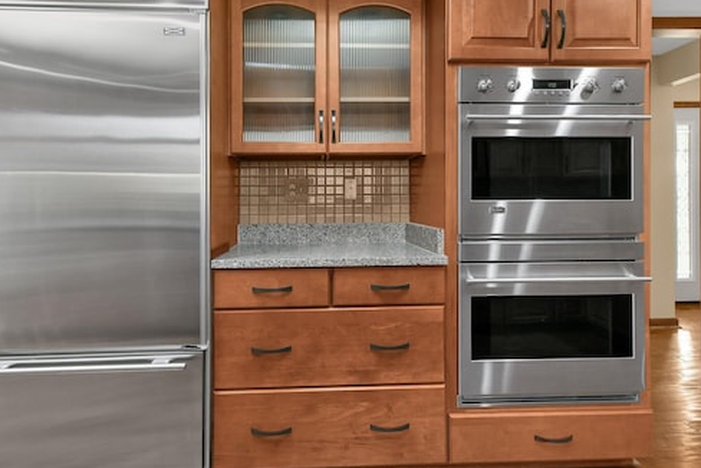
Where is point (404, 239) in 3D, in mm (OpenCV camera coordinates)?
(291, 24, 2640)

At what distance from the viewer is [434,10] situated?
213 cm

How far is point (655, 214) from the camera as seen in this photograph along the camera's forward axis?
451 cm

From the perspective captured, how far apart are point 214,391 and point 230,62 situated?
147 centimetres

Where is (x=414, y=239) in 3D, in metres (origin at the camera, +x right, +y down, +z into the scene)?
(0.32, 0.02, 2.47)

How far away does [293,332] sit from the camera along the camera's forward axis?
1917 millimetres

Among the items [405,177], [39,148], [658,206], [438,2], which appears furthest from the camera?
[658,206]

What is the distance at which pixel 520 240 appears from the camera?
6.57 feet

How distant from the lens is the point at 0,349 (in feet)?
5.76

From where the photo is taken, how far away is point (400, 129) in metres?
2.35

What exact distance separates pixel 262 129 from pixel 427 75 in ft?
2.73

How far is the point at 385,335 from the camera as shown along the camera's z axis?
6.40 ft

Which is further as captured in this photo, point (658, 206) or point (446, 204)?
point (658, 206)

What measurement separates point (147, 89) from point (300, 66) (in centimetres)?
80

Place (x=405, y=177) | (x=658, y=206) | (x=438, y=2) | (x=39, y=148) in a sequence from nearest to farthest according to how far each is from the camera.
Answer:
(x=39, y=148) → (x=438, y=2) → (x=405, y=177) → (x=658, y=206)

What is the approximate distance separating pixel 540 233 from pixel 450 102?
25.6 inches

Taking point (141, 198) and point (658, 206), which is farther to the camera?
point (658, 206)

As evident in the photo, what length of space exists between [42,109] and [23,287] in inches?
26.2

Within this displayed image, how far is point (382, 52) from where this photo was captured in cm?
231

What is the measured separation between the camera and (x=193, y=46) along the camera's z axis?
5.79 ft

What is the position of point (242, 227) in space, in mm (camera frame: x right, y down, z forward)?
(-587, -37, 2555)

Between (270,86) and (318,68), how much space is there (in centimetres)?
25
